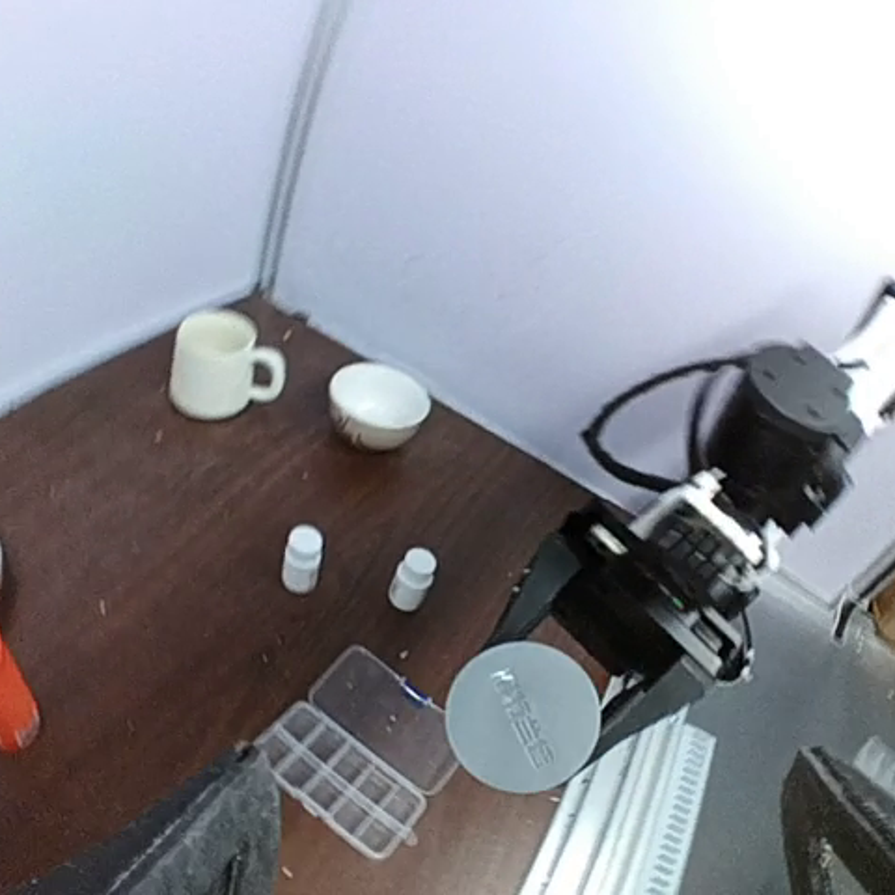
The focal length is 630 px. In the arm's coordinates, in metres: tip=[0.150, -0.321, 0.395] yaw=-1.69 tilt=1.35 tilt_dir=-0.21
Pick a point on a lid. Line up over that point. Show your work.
Lid: pixel (523, 703)
Spot straight below the gripper: below the picture
Gap right in the picture ≈ 0.029 m
Gap up in the picture ≈ 0.064 m
Picture right, in the arm's axes = (cos(yaw), sin(yaw)) = (cos(-1.69), sin(-1.69)) = (-0.119, -0.993)
Picture up, in the arm's axes = (-sin(yaw), cos(yaw)) = (0.993, -0.119)
Move = gap right * picture right + gap up * picture up = 0.029 * (-0.119, -0.993) + 0.064 * (0.993, -0.119) = (0.060, -0.036) m
Target = tip + move = (0.150, -0.321) + (0.060, -0.036) = (0.210, -0.357) m
Length of the move = sqrt(0.060^2 + (-0.036)^2) = 0.070 m
Lined up before the move (within 0.02 m)? 0.070 >= 0.02, so no
